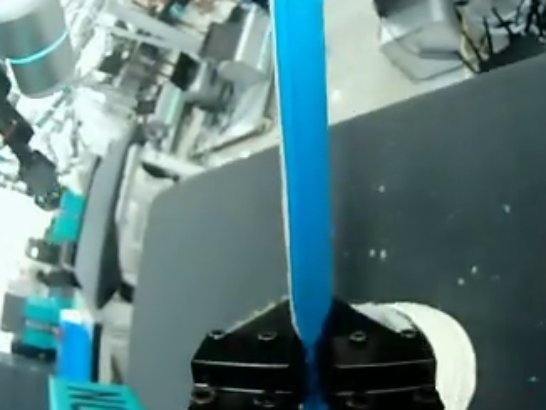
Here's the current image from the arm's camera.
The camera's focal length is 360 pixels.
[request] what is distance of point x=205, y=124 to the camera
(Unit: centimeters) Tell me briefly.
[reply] In camera coordinates, point x=205, y=124 has a depth of 252.7 cm.
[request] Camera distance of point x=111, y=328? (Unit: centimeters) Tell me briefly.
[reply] Point x=111, y=328 appears at a camera distance of 116.9 cm.
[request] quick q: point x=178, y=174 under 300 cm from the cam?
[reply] Yes.
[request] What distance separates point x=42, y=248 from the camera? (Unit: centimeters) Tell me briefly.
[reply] Looking through the camera, point x=42, y=248 is about 406.7 cm away.
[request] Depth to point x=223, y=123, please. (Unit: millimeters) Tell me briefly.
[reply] The estimated depth of point x=223, y=123 from the camera is 2235 mm.
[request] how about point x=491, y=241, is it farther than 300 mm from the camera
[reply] No.
